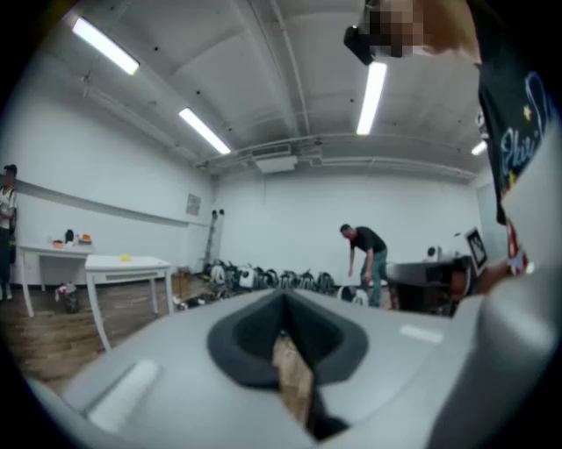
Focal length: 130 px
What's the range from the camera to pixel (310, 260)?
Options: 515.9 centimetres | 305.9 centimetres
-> 305.9 centimetres
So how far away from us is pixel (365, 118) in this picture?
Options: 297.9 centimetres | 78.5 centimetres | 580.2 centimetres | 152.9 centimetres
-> 152.9 centimetres
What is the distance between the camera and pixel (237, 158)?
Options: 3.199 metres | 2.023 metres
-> 3.199 metres
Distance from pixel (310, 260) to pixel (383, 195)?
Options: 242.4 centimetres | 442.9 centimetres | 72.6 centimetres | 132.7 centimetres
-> 242.4 centimetres
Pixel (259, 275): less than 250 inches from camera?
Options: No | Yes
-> Yes
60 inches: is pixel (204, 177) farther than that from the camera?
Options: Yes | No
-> Yes
